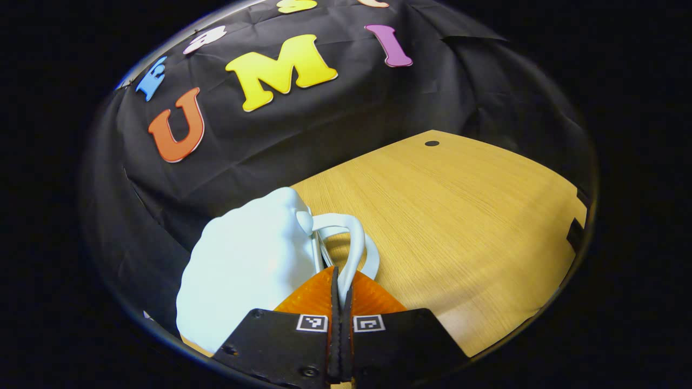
Operator: Give me the range from the camera to the lid handle seen at (353, 246). Reply in plain English.
Robot: The distance from the camera to the lid handle seen at (353, 246) is 5.3 inches.
Operator: distance from the spot at pixel (281, 319) to the spot at pixel (345, 93)? Reply in plain English.
Robot: The distance separating the spot at pixel (281, 319) and the spot at pixel (345, 93) is roughly 24.2 inches.
Operator: What depth does the camera see the pale blue suitcase seen at (243, 270) at? Reply in plain English.
Robot: Looking through the camera, the pale blue suitcase seen at (243, 270) is about 5.1 inches away.
Operator: what is distance of the spot at pixel (290, 256) to the camera
Reply in plain English.
Robot: The image puts the spot at pixel (290, 256) at a depth of 5.6 inches.
Operator: So how far away from us is the spot at pixel (432, 166) in this picture? Reply in plain English.
Robot: The spot at pixel (432, 166) is at a depth of 15.4 inches.
Operator: Pick the farther one: the spot at pixel (281, 319) or the spot at pixel (345, 93). Reply in plain English.
Robot: Checking the spot at pixel (281, 319) against the spot at pixel (345, 93), the farther from the camera turns out to be the spot at pixel (345, 93).
